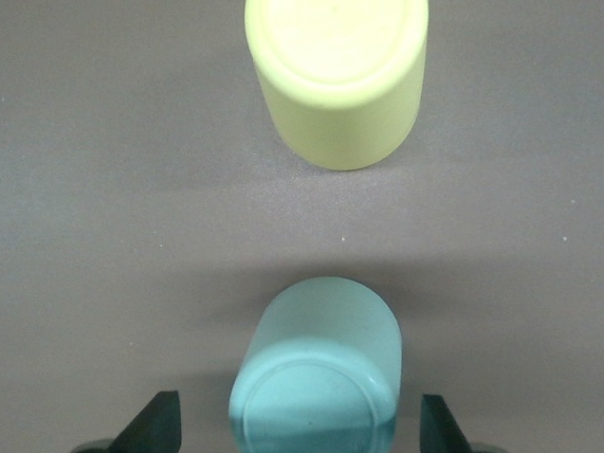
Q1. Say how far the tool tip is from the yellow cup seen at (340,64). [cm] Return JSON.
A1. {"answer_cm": 12.5}

